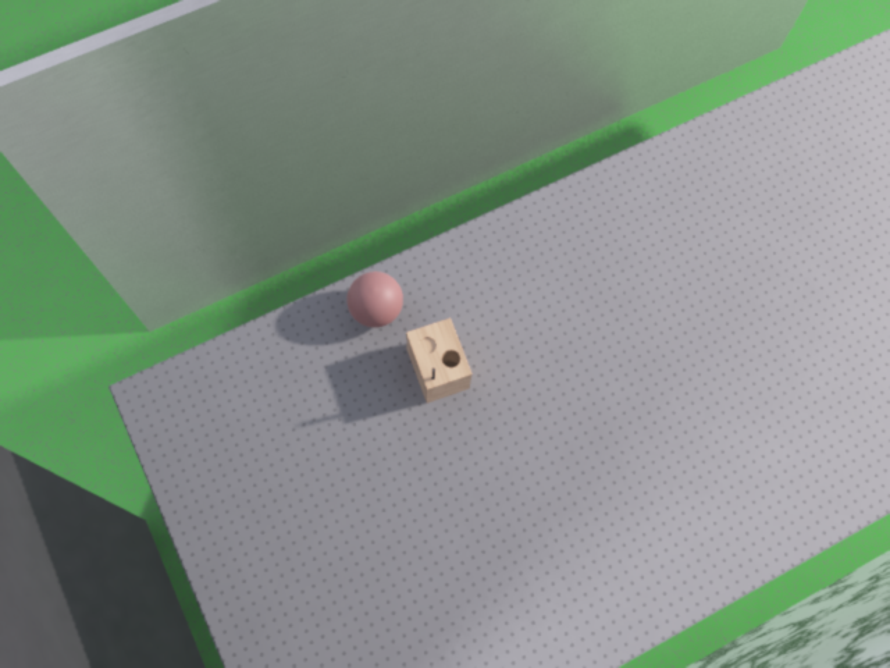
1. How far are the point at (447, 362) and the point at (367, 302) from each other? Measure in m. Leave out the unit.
0.118
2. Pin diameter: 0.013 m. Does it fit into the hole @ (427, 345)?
Yes
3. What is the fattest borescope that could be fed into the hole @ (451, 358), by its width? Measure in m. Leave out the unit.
0.022
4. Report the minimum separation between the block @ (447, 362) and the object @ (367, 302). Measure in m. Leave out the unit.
0.030
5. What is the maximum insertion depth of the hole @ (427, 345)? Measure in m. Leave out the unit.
0.003
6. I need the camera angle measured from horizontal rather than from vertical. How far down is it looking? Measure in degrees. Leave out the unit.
71
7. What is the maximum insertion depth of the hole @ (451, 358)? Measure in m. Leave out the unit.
0.043
